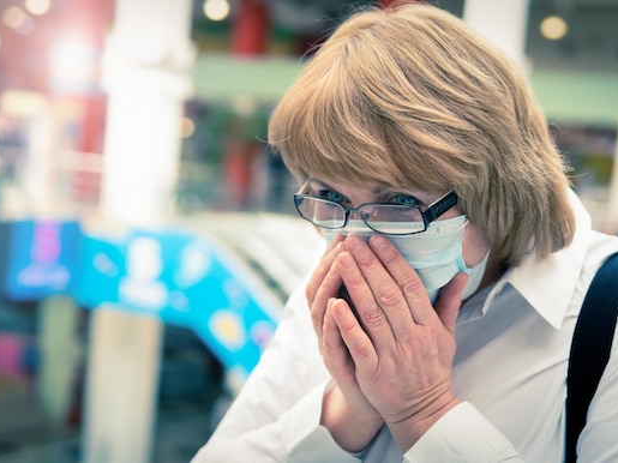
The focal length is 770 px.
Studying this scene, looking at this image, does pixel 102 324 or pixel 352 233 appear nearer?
pixel 352 233

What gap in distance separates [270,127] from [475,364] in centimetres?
50

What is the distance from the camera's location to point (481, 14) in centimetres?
291

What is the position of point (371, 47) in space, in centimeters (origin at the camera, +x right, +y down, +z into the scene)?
(9, -27, 112)

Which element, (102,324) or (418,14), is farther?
(102,324)

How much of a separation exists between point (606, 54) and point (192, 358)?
31.5 ft

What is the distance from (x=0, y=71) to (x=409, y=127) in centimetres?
1242

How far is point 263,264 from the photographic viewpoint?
8.06 metres

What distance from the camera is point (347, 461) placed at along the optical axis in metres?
1.21

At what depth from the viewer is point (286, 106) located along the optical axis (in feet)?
3.94

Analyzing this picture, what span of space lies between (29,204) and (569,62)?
630 centimetres

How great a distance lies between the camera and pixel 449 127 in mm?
1077

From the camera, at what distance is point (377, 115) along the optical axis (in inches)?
42.6

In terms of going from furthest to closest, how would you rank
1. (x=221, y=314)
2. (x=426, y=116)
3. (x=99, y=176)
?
(x=99, y=176) → (x=221, y=314) → (x=426, y=116)

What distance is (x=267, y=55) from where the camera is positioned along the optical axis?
16.0 meters

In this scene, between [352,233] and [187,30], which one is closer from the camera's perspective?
[352,233]

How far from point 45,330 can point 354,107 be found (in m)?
14.6

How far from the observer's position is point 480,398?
1.16m

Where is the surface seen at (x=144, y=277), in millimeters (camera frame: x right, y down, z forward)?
(-1658, 466, 7706)

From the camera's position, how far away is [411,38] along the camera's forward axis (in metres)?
1.11

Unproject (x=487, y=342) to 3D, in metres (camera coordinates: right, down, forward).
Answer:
(0.28, 0.17, 1.21)

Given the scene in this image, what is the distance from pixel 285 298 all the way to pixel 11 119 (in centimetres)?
655

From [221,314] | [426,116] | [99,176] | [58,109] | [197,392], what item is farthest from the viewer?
[197,392]
